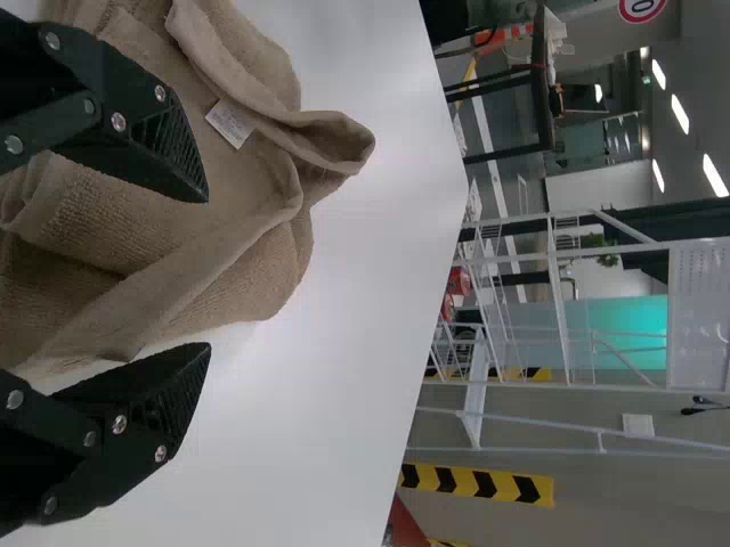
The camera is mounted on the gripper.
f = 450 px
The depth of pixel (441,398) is 8 feet.
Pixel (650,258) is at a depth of 6 feet.
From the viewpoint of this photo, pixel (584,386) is 6 feet away.
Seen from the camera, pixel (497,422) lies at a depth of 8 feet.
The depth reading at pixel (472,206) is 15 feet.
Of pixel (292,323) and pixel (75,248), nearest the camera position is pixel (75,248).
